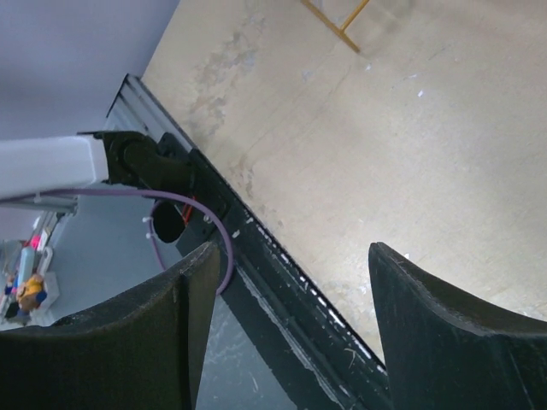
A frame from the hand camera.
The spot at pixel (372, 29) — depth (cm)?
About 41.2cm.
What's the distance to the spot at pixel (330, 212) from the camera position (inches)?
About 16.5in.
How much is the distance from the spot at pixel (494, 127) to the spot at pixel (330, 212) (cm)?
About 18.4cm.
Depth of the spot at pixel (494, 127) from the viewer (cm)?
About 32.2cm.
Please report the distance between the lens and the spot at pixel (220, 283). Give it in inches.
About 19.8in.
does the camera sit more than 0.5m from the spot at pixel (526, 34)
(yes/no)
No.
